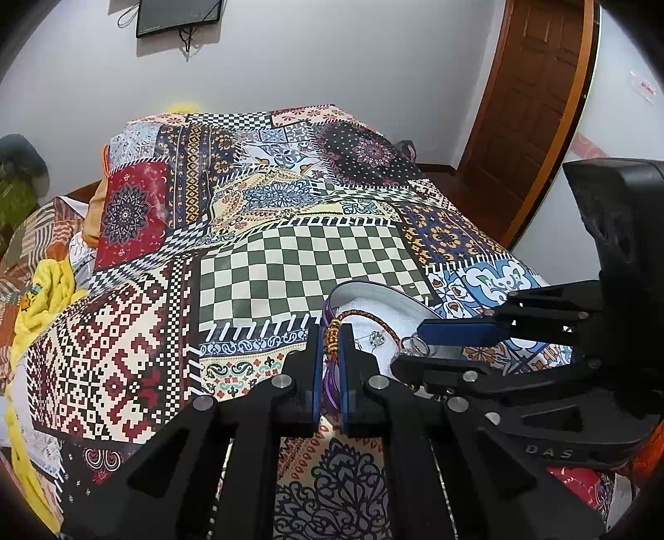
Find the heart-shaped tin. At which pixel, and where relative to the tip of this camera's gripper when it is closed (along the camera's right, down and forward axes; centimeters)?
[373,290], offset (3.0, -1.8, 5.4)

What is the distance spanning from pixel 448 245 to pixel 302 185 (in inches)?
9.20

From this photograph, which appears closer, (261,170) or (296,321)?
(296,321)

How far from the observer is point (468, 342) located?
13.5 centimetres

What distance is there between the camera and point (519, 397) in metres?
0.07

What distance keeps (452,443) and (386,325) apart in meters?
0.12

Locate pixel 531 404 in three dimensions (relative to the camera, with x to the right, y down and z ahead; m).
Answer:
(0.080, 0.055, 0.068)

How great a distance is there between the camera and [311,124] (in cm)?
61.0

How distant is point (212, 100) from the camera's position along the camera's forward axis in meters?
0.96

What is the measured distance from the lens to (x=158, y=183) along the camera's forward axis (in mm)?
374

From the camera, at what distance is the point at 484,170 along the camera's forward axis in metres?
1.63

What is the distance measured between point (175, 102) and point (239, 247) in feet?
4.06

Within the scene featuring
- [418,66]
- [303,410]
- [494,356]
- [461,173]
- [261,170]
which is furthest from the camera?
[461,173]

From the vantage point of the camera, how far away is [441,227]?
0.32 m

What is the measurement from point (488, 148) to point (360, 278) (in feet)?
6.51

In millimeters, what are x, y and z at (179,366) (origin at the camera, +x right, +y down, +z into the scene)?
(-108, 69, 145)

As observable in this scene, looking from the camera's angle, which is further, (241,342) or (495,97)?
(495,97)

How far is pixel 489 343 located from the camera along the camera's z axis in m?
0.13

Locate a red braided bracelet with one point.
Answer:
(375, 322)
